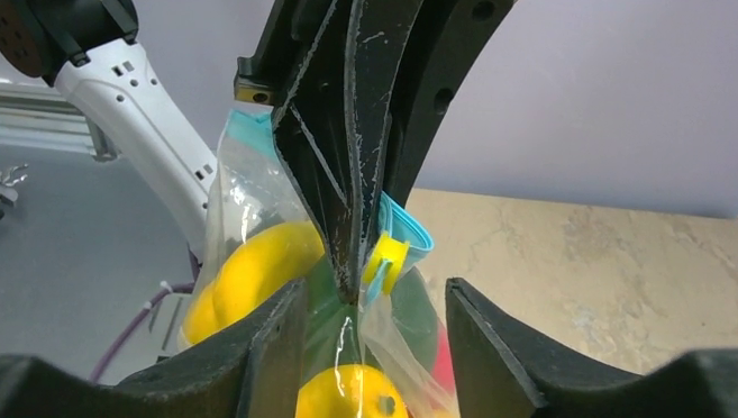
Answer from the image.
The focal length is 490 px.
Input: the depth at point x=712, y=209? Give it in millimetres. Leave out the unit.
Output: 811
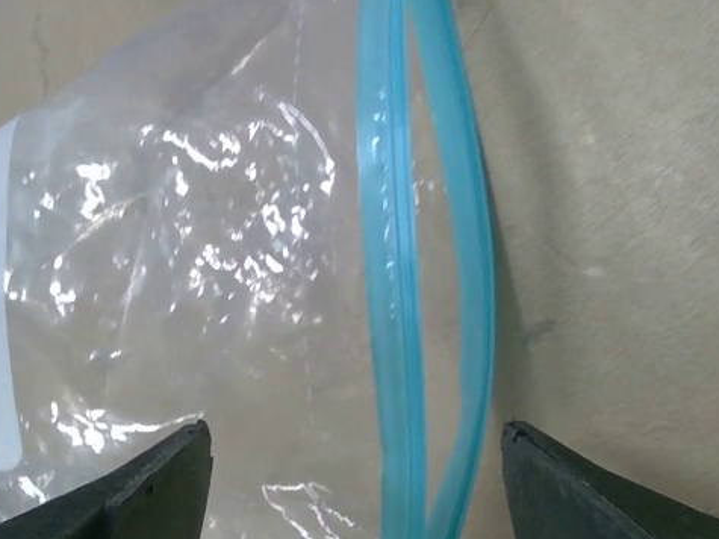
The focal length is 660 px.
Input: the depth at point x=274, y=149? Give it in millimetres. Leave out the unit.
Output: 254
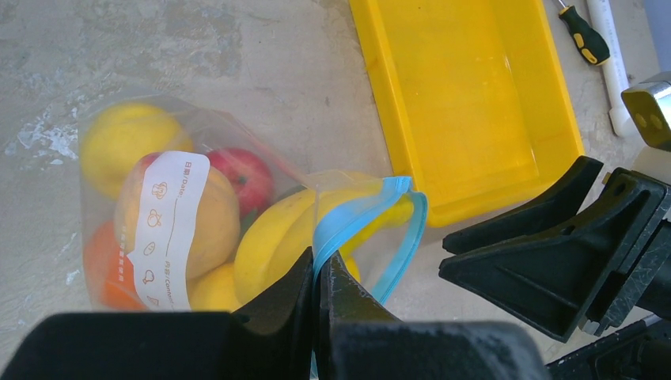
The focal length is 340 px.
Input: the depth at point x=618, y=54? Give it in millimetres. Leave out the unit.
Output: 512
